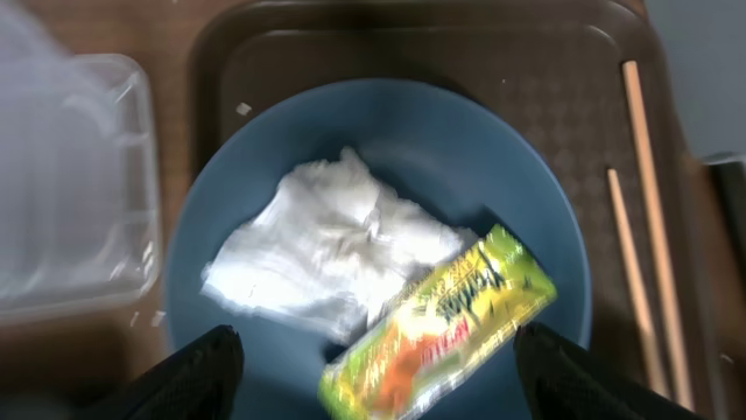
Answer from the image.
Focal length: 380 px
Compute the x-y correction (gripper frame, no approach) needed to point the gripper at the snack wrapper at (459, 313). Right 5 cm / down 7 cm
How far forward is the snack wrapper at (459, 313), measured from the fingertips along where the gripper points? Approx. 9 cm
